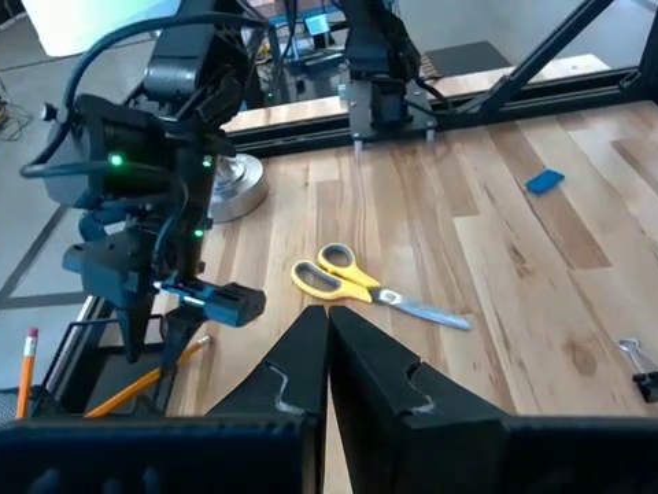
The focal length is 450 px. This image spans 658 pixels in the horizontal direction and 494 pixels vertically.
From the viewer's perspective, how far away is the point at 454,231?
1.728 feet

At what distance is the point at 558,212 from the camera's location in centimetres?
52.5

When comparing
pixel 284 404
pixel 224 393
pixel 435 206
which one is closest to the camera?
pixel 284 404

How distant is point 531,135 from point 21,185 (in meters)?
2.981

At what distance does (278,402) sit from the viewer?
60mm

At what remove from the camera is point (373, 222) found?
558 millimetres

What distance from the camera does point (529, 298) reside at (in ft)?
1.450

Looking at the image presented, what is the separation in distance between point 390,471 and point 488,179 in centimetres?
57.3

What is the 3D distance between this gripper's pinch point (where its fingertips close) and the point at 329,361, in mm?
28

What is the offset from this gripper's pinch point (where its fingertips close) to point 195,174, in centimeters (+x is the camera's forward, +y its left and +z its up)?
(21.1, 10.0, 7.3)

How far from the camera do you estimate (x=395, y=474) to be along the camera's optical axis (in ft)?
0.205

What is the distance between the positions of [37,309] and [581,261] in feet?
6.596

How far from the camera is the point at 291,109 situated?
0.822 meters

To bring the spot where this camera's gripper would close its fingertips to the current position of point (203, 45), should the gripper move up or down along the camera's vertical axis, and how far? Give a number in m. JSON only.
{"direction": "up", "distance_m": 0.165}

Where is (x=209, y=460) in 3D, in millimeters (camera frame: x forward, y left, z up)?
(35, 10, -17)

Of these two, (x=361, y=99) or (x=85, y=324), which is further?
(x=361, y=99)

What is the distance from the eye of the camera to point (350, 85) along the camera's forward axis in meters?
0.795

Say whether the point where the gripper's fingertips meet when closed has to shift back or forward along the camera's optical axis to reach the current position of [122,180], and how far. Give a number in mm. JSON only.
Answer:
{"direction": "forward", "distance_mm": 166}

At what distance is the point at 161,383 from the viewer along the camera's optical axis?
42.0 cm

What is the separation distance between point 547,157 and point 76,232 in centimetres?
223.4

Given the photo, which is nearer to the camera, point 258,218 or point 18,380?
point 258,218

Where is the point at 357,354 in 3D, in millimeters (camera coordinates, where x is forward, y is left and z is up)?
(80, -5, -19)

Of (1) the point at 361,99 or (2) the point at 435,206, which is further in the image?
(1) the point at 361,99

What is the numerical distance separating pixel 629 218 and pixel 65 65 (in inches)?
203.76

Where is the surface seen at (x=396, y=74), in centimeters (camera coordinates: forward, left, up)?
(63.8, -9.4, 24.3)

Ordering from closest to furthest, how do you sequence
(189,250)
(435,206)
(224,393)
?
(189,250)
(224,393)
(435,206)

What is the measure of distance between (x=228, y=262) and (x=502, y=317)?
31.3 cm
